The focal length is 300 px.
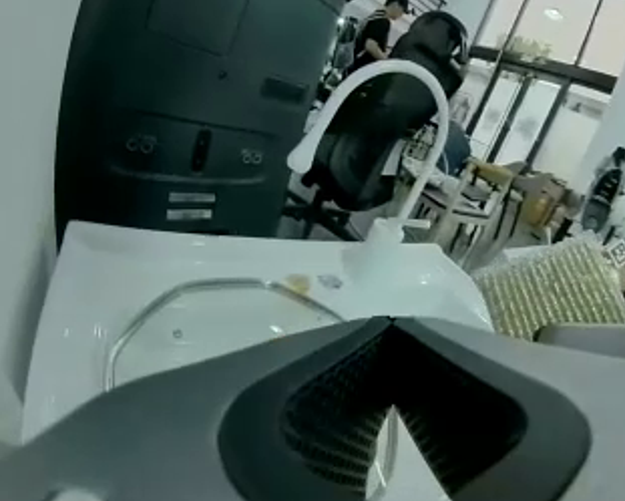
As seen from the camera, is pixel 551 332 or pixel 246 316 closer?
pixel 551 332

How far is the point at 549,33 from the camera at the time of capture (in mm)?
3356

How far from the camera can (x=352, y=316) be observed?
484 millimetres

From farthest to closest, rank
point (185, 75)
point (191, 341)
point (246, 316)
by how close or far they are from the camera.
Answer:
point (185, 75) → point (246, 316) → point (191, 341)

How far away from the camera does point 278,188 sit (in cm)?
79.4

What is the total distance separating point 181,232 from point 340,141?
614mm

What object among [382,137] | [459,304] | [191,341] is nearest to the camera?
[191,341]

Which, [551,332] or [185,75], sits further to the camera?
[185,75]

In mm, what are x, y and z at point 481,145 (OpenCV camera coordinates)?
(3155, -1898, 4881)

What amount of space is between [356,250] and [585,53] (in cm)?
581.3

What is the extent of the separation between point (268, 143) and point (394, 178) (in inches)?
27.21

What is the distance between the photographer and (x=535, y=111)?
3.932 m

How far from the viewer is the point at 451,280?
0.640 metres

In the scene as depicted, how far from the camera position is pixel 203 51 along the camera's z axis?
0.478m

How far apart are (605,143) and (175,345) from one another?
502.7 cm

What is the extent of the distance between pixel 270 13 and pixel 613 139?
480.5 centimetres

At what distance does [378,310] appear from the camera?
51.6cm

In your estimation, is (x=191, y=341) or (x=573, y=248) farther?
(x=191, y=341)

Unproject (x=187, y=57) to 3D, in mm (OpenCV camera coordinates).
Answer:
(-240, -324, 472)

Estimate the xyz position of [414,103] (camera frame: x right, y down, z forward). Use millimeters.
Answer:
(358, -527, 965)

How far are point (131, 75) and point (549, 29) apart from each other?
6.357 meters

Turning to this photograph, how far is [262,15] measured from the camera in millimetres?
479

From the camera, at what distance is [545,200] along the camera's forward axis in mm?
3416
